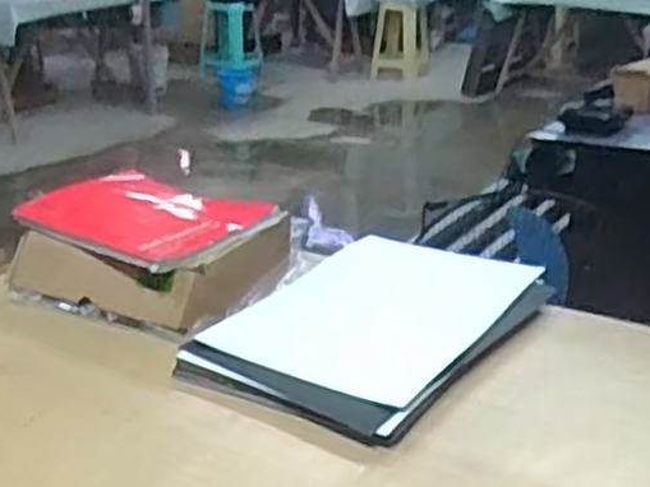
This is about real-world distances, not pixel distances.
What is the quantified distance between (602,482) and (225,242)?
1.813ft

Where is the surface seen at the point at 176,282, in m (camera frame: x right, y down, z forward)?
(-0.177, 0.047, 1.063)

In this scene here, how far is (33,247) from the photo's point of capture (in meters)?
1.176

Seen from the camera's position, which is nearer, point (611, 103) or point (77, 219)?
point (77, 219)

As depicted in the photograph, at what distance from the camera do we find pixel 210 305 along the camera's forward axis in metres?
1.078

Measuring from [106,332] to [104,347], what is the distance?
0.052m

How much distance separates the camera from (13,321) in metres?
1.103

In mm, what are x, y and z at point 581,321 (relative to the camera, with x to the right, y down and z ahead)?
(311, 95, 1090)

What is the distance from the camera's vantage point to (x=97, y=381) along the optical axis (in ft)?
3.127

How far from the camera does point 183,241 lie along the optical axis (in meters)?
1.126

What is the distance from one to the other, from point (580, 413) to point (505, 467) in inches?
5.16

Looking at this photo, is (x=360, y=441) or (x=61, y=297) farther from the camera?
(x=61, y=297)

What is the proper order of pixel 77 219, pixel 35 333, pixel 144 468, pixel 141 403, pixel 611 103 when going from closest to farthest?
1. pixel 144 468
2. pixel 141 403
3. pixel 35 333
4. pixel 77 219
5. pixel 611 103

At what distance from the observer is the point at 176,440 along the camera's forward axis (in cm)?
83.9

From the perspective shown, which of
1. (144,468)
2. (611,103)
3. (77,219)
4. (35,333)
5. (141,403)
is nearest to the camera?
(144,468)

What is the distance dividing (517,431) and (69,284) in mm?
591

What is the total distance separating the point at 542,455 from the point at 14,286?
0.705m

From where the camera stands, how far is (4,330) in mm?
1076

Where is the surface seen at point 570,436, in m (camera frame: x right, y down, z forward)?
(0.233, 0.184, 0.855)

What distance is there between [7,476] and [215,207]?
66.4 cm

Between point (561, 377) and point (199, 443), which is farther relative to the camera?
point (561, 377)

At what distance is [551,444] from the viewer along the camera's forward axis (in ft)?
2.755

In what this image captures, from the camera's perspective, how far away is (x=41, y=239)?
1.176 meters
